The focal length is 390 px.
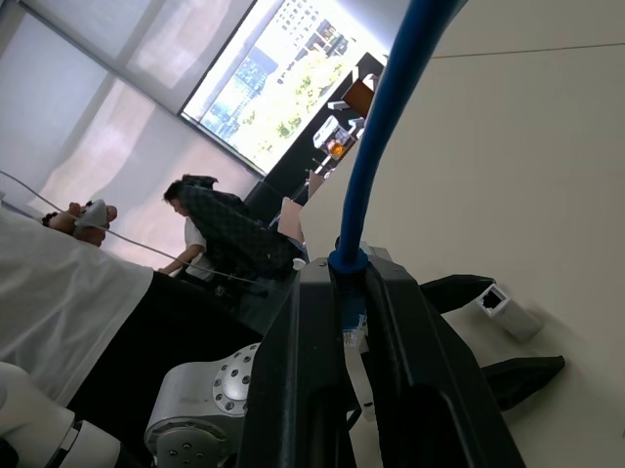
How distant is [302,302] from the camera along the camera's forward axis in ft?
0.234

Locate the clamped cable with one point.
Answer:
(391, 107)

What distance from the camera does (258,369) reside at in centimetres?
6.3

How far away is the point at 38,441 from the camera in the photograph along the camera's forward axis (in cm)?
28.1

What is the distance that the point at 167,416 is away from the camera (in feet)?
0.874

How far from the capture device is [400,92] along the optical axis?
0.062 metres

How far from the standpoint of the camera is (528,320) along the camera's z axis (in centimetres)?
23.4

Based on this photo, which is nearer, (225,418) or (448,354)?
(448,354)

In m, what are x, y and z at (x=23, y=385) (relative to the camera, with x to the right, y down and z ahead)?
(-0.219, 0.118, 0.294)

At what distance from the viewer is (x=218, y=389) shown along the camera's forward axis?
0.276 metres

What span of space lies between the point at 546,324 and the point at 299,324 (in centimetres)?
23.0

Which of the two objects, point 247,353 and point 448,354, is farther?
point 247,353

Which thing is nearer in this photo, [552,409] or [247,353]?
[552,409]

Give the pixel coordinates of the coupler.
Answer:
(507,310)

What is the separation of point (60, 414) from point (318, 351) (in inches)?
13.26

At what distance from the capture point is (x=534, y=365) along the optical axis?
0.203 meters

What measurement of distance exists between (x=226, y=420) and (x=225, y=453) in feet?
0.124

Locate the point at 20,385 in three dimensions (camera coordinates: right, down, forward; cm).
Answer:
(-22.0, 11.7, 29.1)

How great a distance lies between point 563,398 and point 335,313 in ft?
0.666
